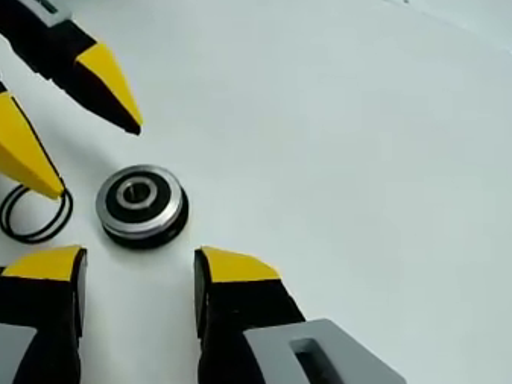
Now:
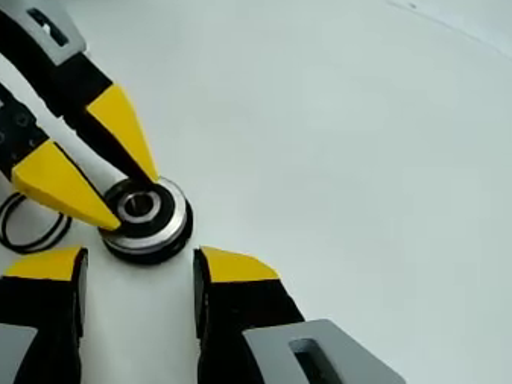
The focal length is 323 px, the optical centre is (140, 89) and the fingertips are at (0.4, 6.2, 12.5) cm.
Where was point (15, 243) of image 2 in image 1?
[18, 233]
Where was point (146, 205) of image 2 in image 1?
[143, 192]
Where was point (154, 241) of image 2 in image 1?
[150, 226]
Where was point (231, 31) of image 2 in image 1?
[227, 28]
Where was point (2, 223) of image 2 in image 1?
[5, 215]
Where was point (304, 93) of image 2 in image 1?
[298, 87]
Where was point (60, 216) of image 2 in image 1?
[60, 206]
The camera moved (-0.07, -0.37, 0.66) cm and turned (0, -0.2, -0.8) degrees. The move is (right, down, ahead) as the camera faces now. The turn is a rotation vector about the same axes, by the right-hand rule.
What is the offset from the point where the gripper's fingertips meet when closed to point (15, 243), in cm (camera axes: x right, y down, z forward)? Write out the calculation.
Match in image 1: (18, 233)
Lens distortion: too large to triangulate
Estimated depth ~ 15.0 cm
Right of the camera ~ -6.7 cm
Down from the camera ~ 8.3 cm
Offset = (right, down, depth) - fingertips = (-6.7, 8.3, 15.0) - (0.4, 6.2, 12.5) = (-7.1, 2.1, 2.5) cm
Between the fingers? no
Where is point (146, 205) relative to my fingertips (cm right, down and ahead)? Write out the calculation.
Match in image 1: (143, 192)
Lens distortion: too large to triangulate
Estimated depth ~ 13.7 cm
Right of the camera ~ 0.3 cm
Down from the camera ~ 5.2 cm
Offset = (right, down, depth) - fingertips = (0.3, 5.2, 13.7) - (0.4, 6.2, 12.5) = (-0.1, -1.0, 1.2) cm
Between the fingers? maybe
